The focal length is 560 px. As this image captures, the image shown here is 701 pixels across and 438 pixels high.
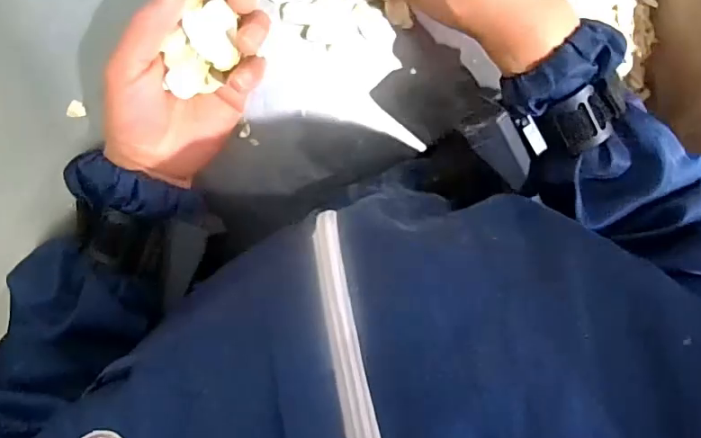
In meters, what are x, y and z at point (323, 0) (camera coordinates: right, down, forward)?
(-0.017, -0.142, 0.343)

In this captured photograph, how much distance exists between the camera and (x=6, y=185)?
348 millimetres

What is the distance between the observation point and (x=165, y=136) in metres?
0.32

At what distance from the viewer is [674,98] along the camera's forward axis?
0.79 metres

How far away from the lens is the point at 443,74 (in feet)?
1.26

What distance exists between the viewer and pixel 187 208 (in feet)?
1.10

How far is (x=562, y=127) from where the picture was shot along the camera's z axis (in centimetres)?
29.9

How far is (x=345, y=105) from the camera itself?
37.2 centimetres

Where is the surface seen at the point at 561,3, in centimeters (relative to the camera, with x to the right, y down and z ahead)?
(12.2, -12.0, 28.3)

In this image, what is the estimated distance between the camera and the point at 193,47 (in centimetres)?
29.2

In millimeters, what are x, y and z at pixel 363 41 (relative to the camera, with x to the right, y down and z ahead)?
(9, -118, 358)

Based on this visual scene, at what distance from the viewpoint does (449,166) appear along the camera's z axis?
39.2cm
